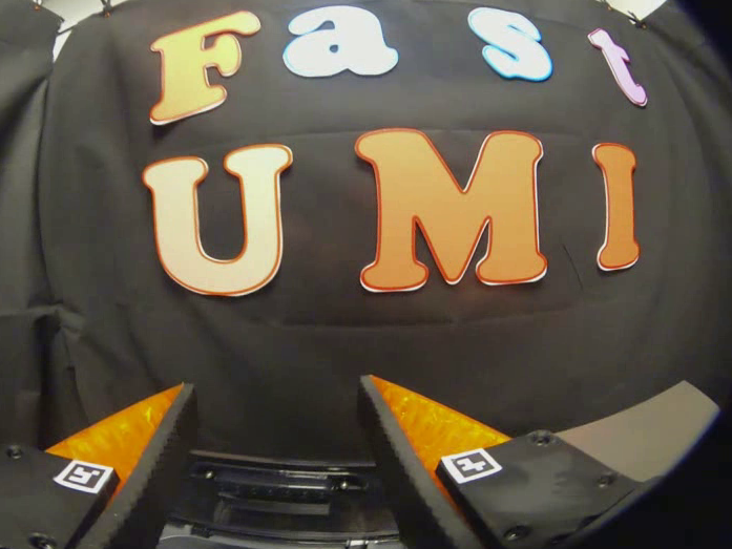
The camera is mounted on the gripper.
In camera coordinates, the point at 432,154 has a depth of 613 millimetres.
A straight line from the point at 374,244 to the point at 81,358 would be 758 millimetres long.
The camera sees the point at 461,26 at a depth of 602 millimetres.
From the point at 478,444 to the point at 439,303 it is 546 millimetres.
